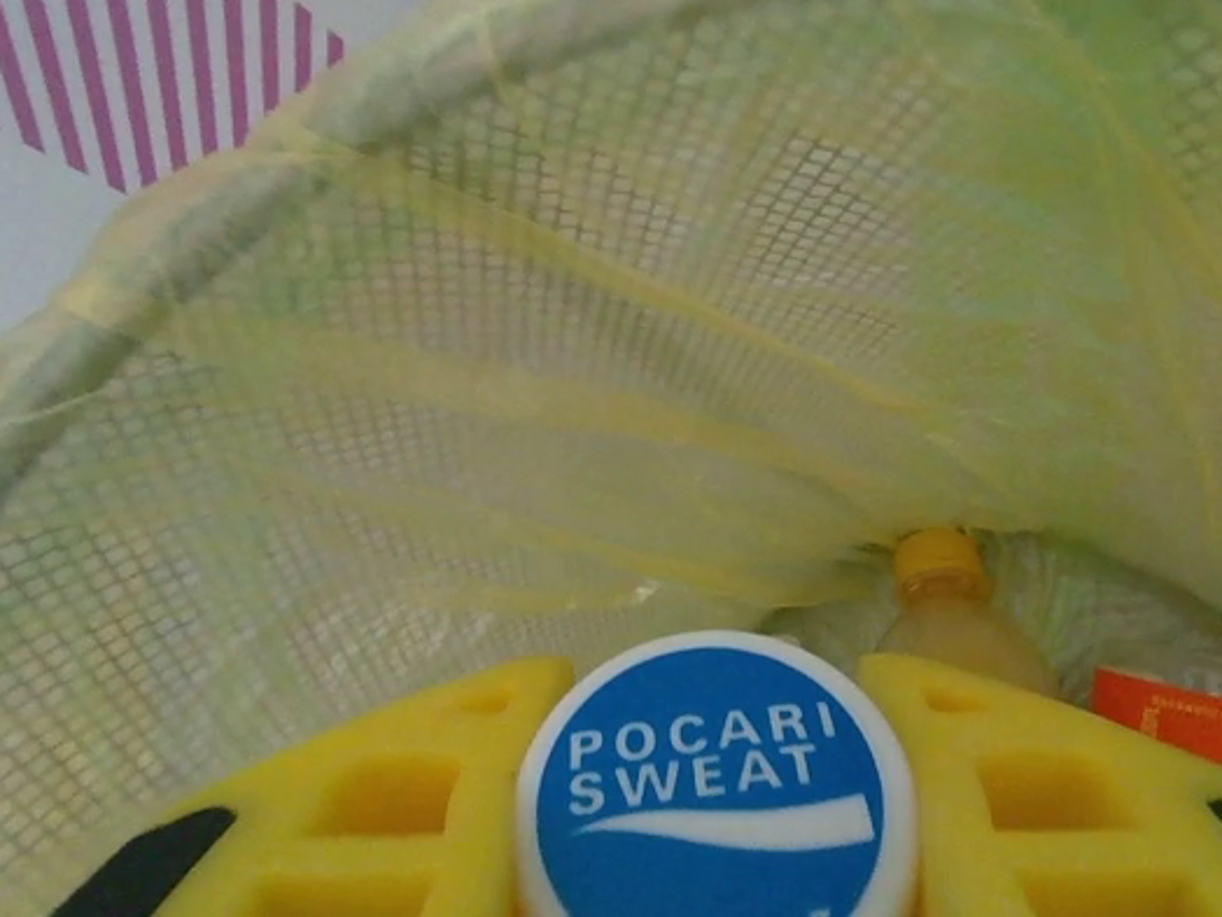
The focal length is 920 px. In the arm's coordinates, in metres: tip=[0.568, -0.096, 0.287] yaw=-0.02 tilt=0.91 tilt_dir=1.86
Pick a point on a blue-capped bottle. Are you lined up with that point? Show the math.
Blue-capped bottle: at (721, 775)
Where the gripper would land if lowered straight down: (717, 706)
Error right in the image ≈ 0.010 m
Error up in the image ≈ -0.005 m
Image right, in the arm's axes = (cos(yaw), sin(yaw)) = (cos(-0.02), sin(-0.02)) = (1.000, -0.020)
Image up, in the arm's axes = (-sin(yaw), cos(yaw)) = (0.020, 1.000)
Move = error right × image right + error up × image up = 0.010 × (1.000, -0.020) + (-0.005) × (0.020, 1.000) = (0.010, -0.005) m
Target = tip + move = (0.568, -0.096) + (0.010, -0.005) = (0.578, -0.101) m
Length of the move = √(0.010² + (-0.005)²) = 0.011 m
Lined up (within 0.02 m)? 0.011 < 0.02, so yes
